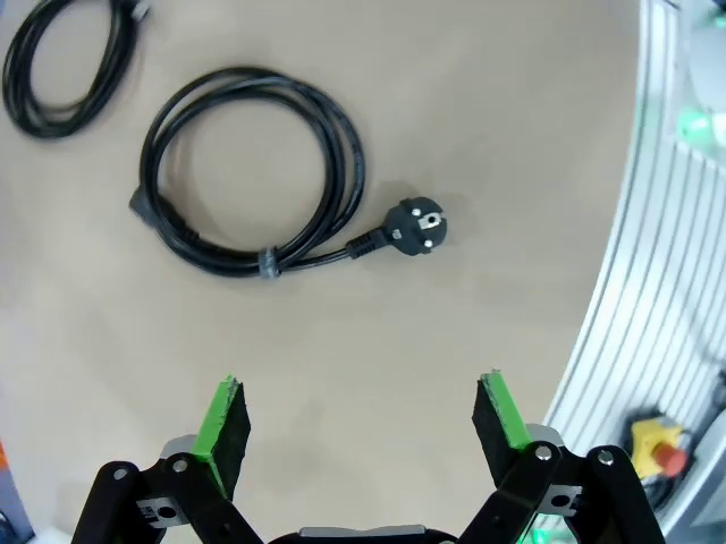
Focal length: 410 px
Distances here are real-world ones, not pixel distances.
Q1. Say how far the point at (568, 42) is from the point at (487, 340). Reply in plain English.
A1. approx 9in

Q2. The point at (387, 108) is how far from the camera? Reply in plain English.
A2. Looks like 10in.

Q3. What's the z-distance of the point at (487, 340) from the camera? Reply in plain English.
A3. Approximately 12in.

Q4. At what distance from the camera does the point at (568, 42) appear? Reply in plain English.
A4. The point at (568, 42) sits about 9in away.

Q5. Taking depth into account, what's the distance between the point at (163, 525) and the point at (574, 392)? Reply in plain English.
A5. I get 20in.

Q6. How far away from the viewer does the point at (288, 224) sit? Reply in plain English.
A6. It's roughly 11in from the lens.

